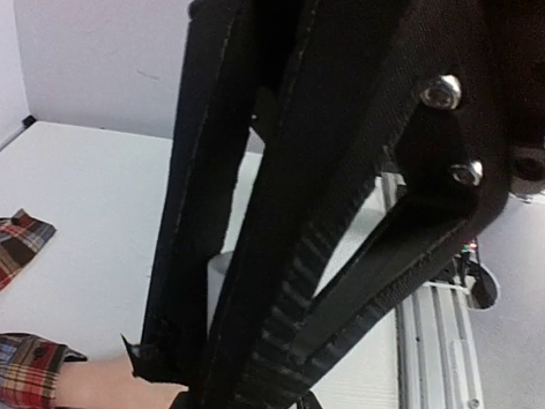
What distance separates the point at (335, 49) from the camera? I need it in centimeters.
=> Approximately 5.0 centimeters.
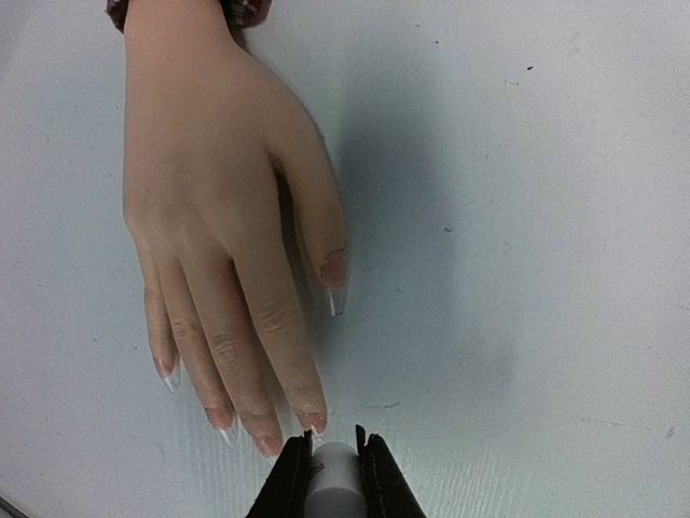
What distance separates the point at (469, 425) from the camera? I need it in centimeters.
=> Approximately 13.5 centimeters.
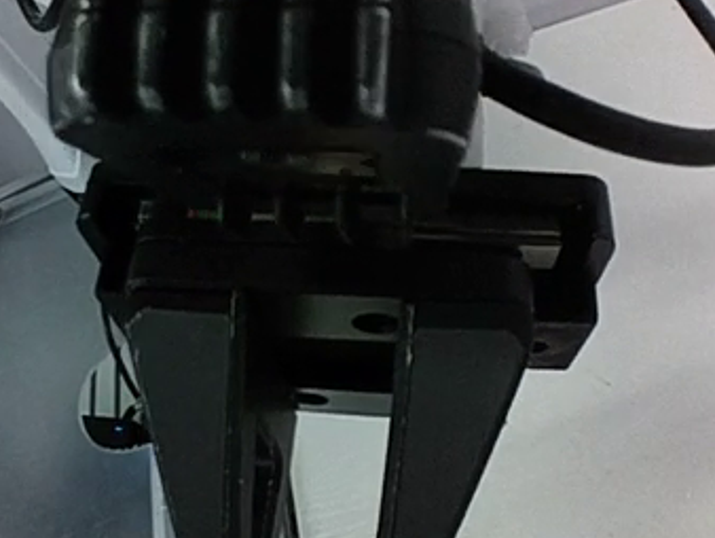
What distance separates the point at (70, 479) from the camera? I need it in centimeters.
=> Approximately 50.1 centimeters.
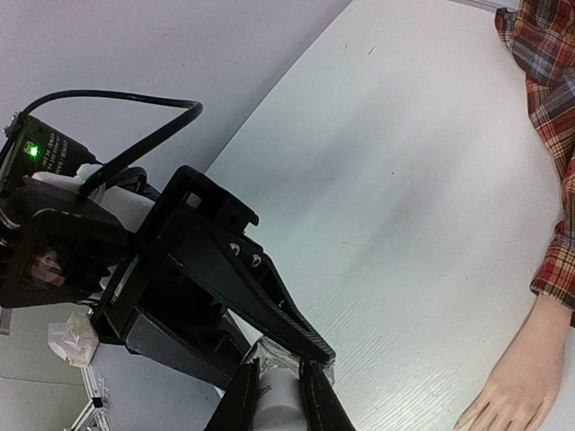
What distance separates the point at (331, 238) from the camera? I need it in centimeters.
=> Approximately 43.0 centimeters.
